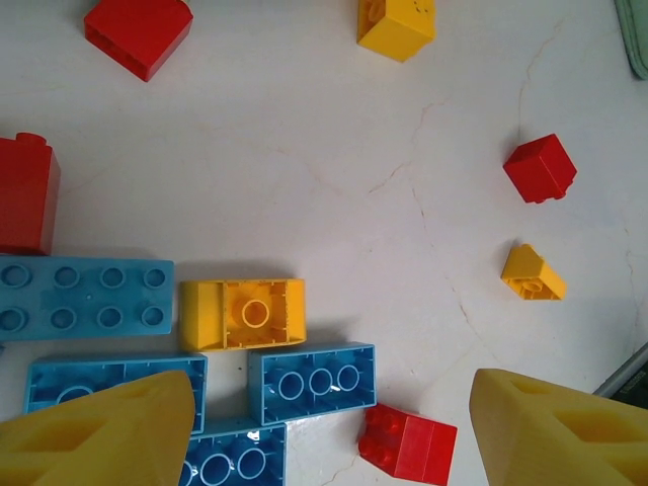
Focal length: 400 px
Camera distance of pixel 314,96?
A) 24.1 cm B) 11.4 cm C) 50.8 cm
A)

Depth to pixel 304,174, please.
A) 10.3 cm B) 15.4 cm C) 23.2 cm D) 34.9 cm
C)

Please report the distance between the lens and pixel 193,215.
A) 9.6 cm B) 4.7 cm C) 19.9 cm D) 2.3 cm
C)

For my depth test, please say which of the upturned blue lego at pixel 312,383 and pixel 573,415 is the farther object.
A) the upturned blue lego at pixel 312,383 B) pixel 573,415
A)

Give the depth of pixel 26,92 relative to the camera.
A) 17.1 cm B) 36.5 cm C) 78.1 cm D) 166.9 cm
A)

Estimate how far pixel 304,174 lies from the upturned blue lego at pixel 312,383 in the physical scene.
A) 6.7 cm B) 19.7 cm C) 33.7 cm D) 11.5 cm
D)

